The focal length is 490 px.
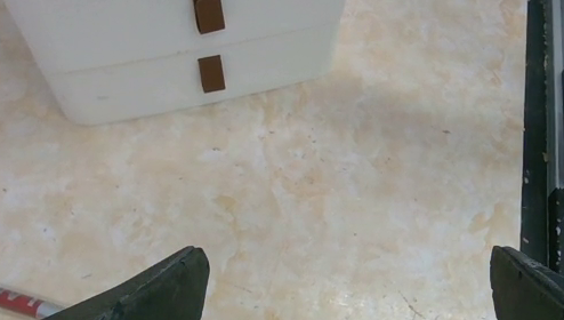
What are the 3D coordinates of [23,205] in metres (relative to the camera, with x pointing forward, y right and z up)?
(0.446, -0.217, -0.039)

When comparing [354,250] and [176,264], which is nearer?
[176,264]

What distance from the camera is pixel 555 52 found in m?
0.578

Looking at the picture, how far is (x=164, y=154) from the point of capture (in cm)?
47.8

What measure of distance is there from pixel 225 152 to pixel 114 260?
0.449 ft

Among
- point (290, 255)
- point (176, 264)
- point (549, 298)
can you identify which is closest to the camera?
point (549, 298)

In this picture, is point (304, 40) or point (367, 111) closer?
point (304, 40)

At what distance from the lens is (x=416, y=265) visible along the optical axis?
42.6 centimetres

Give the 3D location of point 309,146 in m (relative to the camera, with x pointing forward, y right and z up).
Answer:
(0.490, 0.029, 0.012)

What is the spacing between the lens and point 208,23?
41.4 centimetres

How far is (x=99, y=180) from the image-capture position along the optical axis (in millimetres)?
462

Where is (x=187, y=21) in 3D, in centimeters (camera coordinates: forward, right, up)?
(41.7, -7.4, 11.0)

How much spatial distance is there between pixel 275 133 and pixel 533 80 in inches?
12.51

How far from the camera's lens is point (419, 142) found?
1.638ft

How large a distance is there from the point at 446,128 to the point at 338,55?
0.146 metres

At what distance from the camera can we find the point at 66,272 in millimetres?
414

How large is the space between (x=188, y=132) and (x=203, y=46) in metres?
0.089

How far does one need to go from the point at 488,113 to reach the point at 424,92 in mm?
75

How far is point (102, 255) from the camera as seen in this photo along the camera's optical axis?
0.423 meters

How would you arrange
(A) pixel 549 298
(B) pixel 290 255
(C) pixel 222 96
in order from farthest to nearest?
(C) pixel 222 96, (B) pixel 290 255, (A) pixel 549 298

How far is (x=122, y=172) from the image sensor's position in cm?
46.6

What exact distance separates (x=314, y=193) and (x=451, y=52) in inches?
10.12

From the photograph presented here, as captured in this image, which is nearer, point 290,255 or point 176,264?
point 176,264
